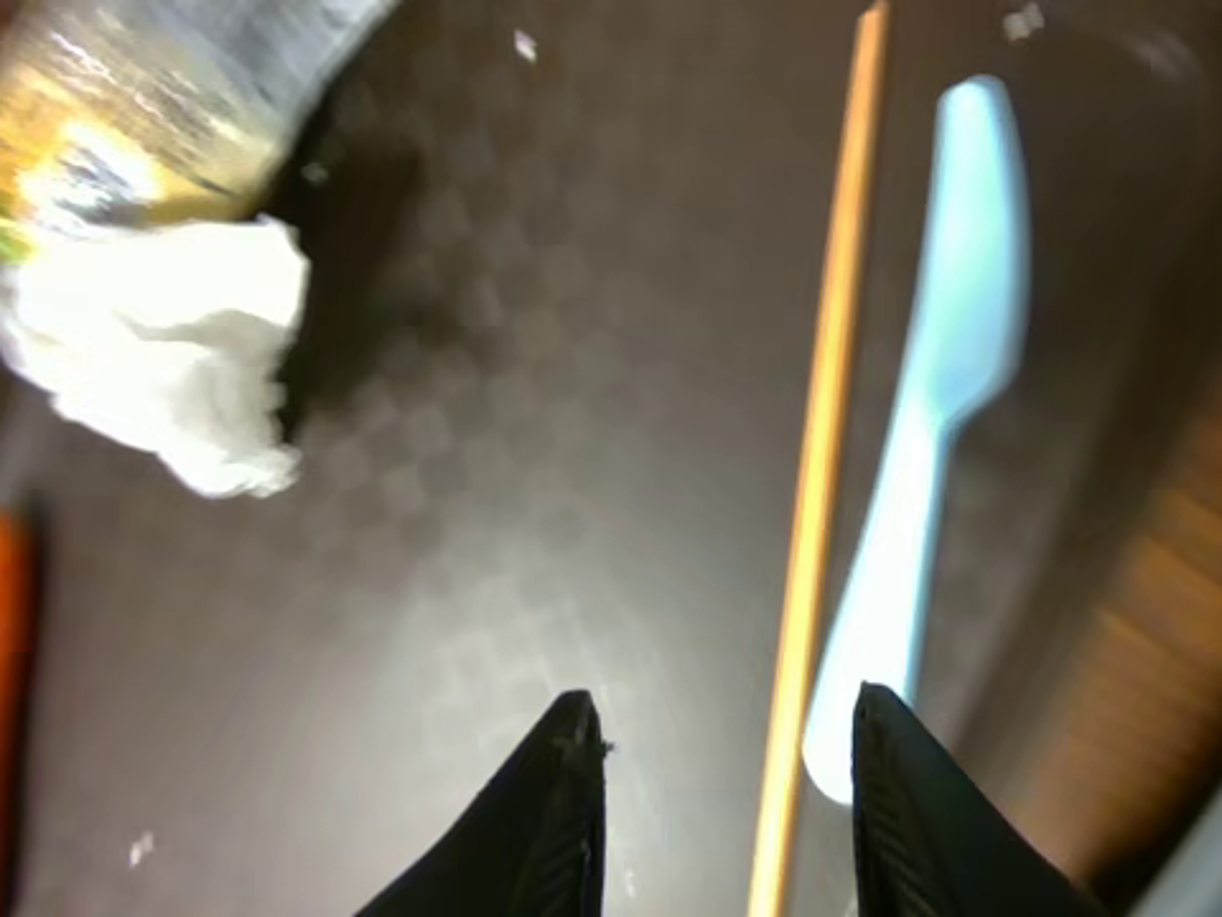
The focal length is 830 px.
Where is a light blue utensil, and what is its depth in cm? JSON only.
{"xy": [966, 332], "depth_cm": 19.3}
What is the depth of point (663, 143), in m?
0.206
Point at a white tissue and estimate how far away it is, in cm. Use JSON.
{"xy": [141, 319], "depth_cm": 19.3}
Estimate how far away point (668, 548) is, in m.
0.211
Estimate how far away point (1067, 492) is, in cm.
19.5
